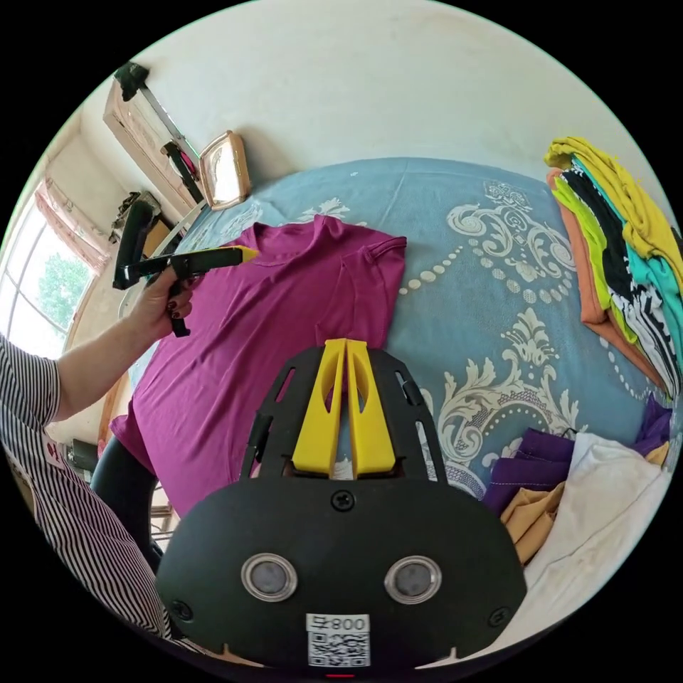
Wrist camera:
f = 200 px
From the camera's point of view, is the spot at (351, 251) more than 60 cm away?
No

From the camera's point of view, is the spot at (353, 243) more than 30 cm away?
Yes

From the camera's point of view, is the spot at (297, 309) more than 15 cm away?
Yes

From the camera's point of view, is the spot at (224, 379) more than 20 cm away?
Yes

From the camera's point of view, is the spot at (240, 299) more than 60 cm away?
No

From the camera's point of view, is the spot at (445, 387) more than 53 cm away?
No

